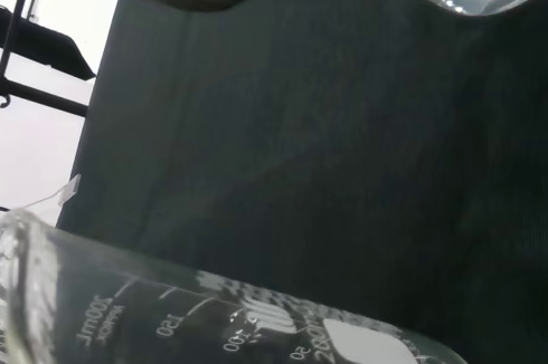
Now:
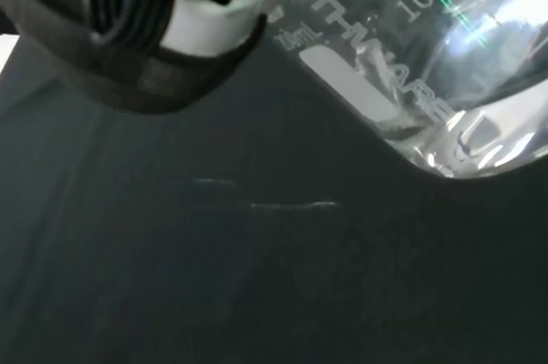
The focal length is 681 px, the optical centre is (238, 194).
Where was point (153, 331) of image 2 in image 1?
[304, 61]
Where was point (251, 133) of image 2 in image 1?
out of view
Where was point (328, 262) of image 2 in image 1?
out of view
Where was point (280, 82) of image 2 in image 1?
out of view
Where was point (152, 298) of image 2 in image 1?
[299, 28]
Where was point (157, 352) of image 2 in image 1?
[310, 81]
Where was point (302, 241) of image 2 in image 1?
out of view
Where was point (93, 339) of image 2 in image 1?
[244, 102]
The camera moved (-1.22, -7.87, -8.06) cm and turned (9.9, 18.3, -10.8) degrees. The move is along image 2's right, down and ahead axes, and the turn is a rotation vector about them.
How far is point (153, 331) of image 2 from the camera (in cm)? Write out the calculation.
Same point in image 1: (304, 61)
Lens distortion: small
Corrected for the turn = (304, 61) rotated by (-9.9, -18.3, 10.8) degrees = (98, 173)
Shift in y = 173 − 331 = -158 px
Pixels from centre = 173 − 194 = -21 px
Depth = (focal length × move down − pixels from centre × move ahead) ÷ shift = (681 × (-7.87) − (-21) × (-8.06)) ÷ (-158) = (-5359.47 − 169.26) ÷ (-158) = -5528.73 ÷ (-158) = 35.0 cm
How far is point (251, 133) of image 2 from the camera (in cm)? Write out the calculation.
Same point in image 1: out of view, so can't triangulate
Depth ≈ 39.7 cm
